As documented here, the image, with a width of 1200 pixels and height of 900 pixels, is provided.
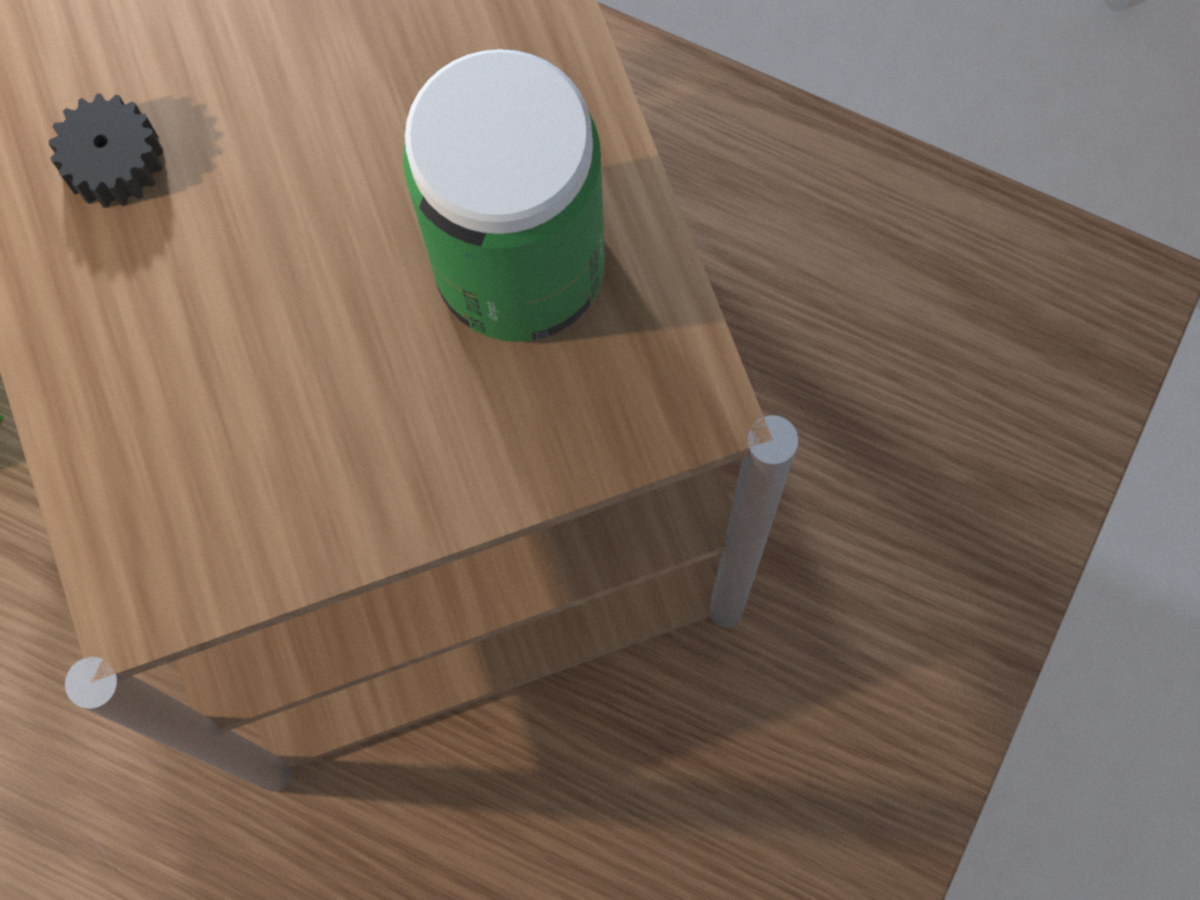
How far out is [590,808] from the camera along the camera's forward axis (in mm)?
1142

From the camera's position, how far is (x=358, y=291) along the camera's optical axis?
80.0 centimetres

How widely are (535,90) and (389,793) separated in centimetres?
58.8

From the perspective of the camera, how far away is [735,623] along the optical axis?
3.819ft

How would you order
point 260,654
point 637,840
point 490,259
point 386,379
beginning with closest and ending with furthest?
1. point 490,259
2. point 386,379
3. point 260,654
4. point 637,840

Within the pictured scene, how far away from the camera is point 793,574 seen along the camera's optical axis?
117.7 centimetres

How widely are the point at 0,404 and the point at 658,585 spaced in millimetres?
440

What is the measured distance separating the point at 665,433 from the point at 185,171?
0.782ft

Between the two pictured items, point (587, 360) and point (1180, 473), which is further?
point (1180, 473)

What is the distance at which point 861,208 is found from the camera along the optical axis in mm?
1239

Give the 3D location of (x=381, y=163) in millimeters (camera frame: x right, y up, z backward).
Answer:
(-95, 124, -815)

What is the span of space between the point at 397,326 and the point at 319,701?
416mm

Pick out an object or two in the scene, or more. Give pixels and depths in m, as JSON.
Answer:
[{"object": "jar", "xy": [507, 193], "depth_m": 0.666}]

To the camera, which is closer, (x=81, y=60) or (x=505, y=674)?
(x=81, y=60)

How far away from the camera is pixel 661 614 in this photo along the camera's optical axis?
3.798 ft

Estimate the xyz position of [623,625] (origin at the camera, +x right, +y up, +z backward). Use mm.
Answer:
(14, -108, -1156)

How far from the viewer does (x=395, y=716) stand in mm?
1144

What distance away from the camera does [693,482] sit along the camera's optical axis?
38.48 inches
